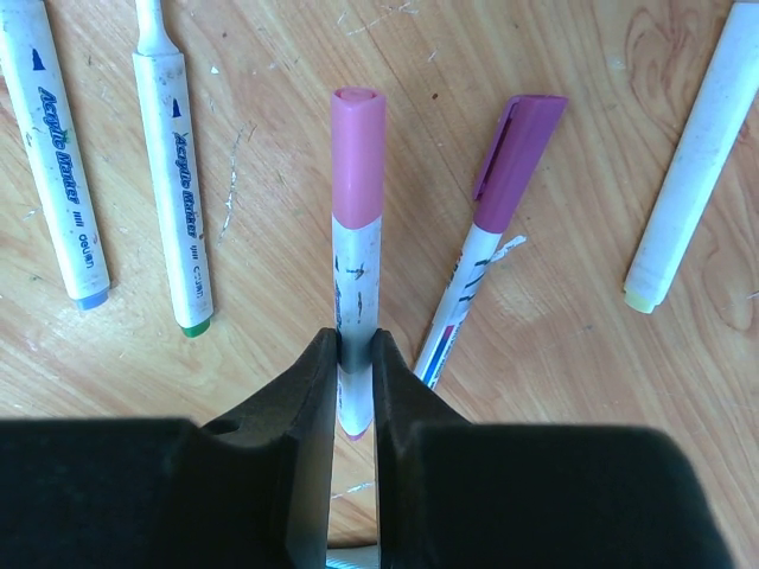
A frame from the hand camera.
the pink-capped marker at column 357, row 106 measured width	1.2 centimeters
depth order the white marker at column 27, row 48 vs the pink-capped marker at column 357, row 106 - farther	the white marker
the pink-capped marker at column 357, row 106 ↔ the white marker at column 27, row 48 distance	9.0 centimeters
